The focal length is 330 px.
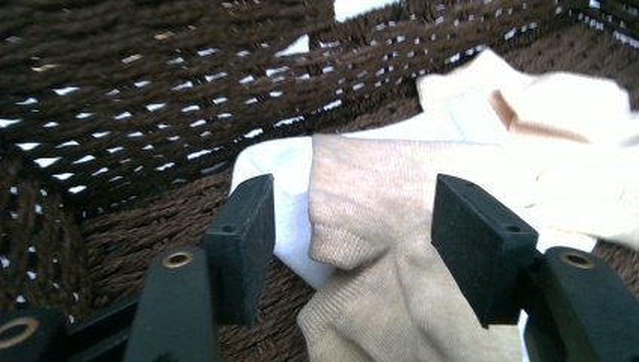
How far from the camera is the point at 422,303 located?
0.113 m

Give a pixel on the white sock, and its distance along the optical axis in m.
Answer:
(291,174), 0.167 m

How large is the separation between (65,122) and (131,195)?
5.3 centimetres

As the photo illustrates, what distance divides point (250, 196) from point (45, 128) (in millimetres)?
99

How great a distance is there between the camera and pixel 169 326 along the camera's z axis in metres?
0.051

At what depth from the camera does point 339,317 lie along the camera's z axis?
117mm

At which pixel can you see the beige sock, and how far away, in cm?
(377, 255), 11.5 cm

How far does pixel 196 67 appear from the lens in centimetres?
13.7

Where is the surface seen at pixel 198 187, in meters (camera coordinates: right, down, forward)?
(-0.066, 0.004, 0.176)

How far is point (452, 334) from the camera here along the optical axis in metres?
0.109

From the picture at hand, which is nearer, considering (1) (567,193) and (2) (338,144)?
(2) (338,144)

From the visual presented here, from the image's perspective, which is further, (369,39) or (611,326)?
(369,39)

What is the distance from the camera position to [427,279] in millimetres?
116

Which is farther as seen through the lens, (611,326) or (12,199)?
(12,199)

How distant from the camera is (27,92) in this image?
115mm

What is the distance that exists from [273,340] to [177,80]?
0.384 feet

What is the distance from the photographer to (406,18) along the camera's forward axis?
17.1 cm

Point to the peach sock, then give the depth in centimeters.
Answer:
[558, 113], 17.3 centimeters

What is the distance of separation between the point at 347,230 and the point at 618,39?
27.6 cm

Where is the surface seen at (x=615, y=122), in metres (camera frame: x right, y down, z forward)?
(0.156, -0.031, 0.172)
